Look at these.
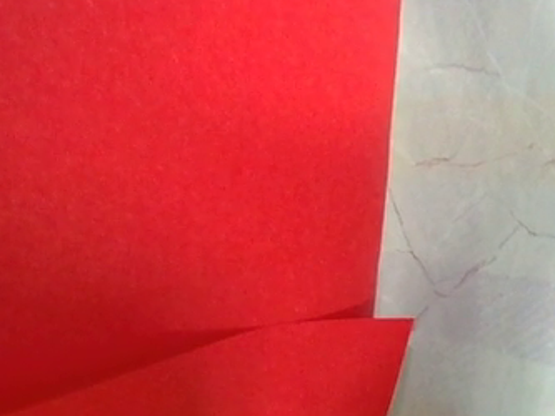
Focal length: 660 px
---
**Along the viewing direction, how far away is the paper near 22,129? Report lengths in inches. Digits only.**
2.6

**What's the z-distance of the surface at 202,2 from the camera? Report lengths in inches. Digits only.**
3.2

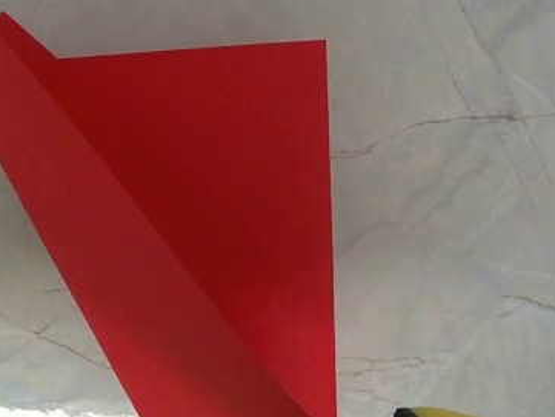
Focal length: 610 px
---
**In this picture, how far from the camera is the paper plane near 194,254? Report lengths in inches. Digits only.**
5.2

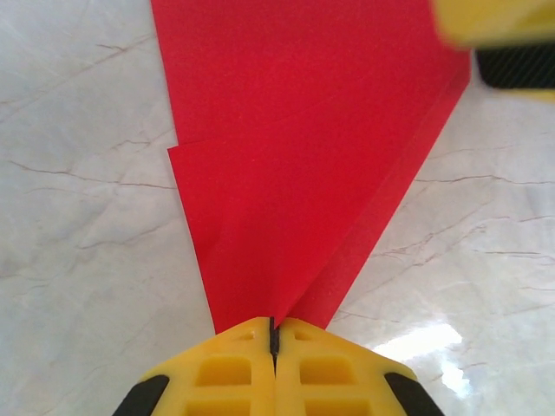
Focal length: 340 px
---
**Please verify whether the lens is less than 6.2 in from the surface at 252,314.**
Yes

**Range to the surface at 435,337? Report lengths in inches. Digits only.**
4.1

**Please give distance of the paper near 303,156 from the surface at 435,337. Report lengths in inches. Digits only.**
2.7

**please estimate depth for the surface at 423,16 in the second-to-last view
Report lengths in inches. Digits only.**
5.7

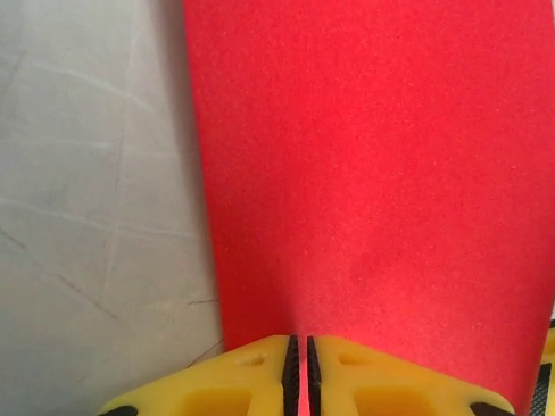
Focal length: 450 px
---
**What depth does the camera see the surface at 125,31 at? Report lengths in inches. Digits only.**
2.4

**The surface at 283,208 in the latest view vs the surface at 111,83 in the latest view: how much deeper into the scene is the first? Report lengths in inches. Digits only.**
0.9

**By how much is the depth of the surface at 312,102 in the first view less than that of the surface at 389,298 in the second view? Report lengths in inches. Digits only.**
2.1

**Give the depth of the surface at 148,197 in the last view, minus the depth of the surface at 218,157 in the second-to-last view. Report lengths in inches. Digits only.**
-1.3

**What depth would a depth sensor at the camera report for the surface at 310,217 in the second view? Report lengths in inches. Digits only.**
5.6

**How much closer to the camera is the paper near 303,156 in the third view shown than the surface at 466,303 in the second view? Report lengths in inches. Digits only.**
2.2

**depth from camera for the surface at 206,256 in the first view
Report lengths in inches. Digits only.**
3.3

